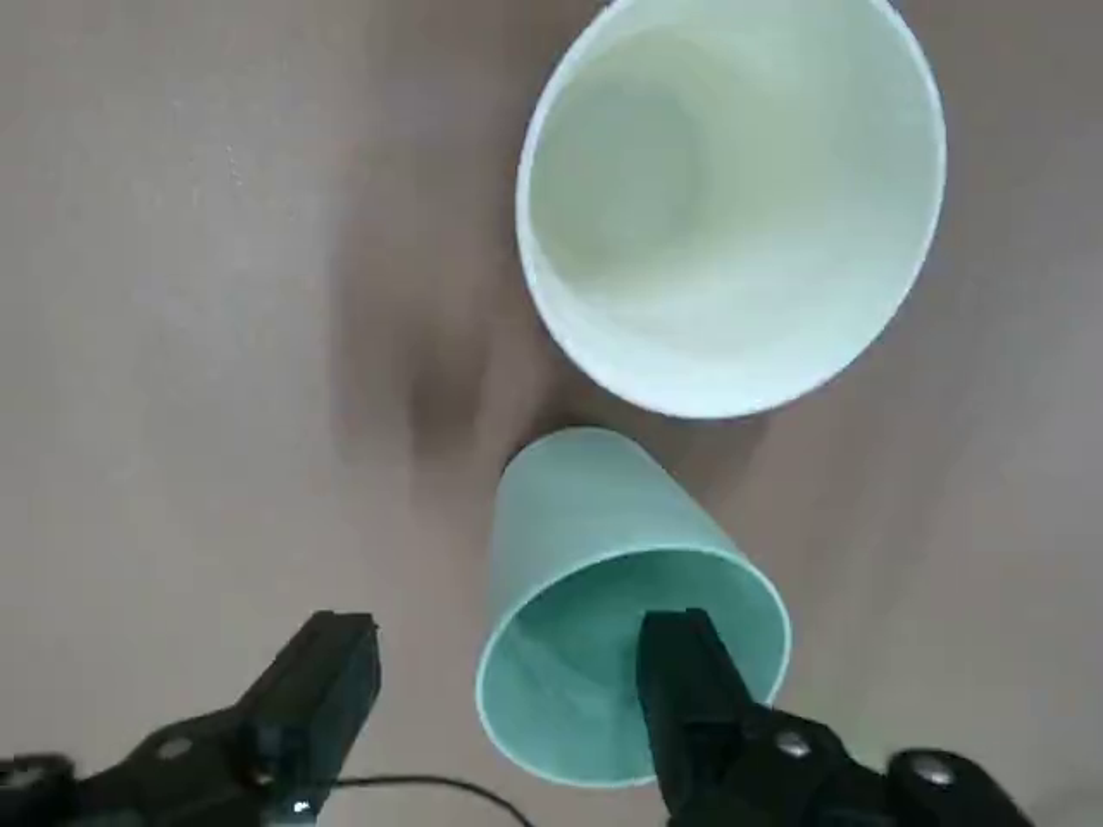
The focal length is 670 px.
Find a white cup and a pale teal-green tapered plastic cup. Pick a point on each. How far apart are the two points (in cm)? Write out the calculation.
White cup: pixel (733, 173), depth ~ 17.8 cm
Pale teal-green tapered plastic cup: pixel (598, 541), depth ~ 14.4 cm
Offset across the image ~ 10.0 cm
Depth offset = 17.8 - 14.4 = 3.4 cm
Straight-line distance = sqrt(offset across the image**2 + depth offset**2) = sqrt(10.0**2 + 3.4**2) = 10.6 cm
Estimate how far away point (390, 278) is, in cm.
18.8
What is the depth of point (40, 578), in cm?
20.9
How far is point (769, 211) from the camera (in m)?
0.166
